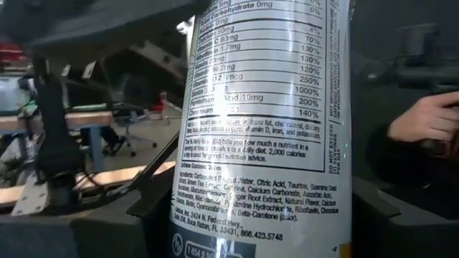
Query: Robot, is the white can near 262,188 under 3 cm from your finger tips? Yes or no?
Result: no
